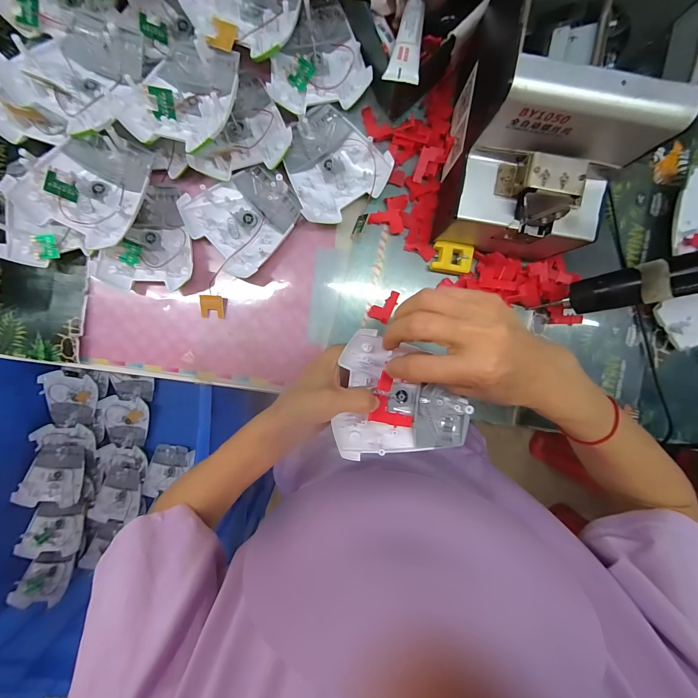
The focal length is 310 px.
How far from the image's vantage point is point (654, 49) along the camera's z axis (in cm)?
22.9

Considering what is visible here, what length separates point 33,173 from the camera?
27.7cm

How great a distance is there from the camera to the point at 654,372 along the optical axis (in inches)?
13.63

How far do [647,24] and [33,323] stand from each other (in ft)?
1.980

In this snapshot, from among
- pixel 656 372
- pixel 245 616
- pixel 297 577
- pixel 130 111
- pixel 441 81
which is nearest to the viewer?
pixel 245 616

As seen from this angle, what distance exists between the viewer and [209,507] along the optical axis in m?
0.304

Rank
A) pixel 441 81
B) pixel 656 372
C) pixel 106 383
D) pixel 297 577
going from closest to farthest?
pixel 297 577 < pixel 441 81 < pixel 656 372 < pixel 106 383

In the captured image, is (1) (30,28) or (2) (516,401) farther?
(1) (30,28)

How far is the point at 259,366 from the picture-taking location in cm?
34.8

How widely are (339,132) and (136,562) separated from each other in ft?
1.423

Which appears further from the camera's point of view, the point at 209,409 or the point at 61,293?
the point at 209,409

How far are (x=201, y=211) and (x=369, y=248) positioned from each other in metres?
0.179

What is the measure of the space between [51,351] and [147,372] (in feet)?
0.321

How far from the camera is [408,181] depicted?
32.7 centimetres

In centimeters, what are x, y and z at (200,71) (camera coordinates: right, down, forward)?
(-13.8, -25.8, 28.7)

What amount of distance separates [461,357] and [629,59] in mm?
285

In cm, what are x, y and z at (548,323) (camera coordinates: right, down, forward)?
(22.4, -2.8, 34.6)

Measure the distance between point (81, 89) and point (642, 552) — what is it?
2.021 ft

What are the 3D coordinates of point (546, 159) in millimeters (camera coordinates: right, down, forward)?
(150, -144, 234)

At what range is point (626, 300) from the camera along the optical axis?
0.280 metres

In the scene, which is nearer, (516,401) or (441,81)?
(516,401)

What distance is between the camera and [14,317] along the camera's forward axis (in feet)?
1.113

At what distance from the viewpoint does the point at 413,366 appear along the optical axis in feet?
0.626
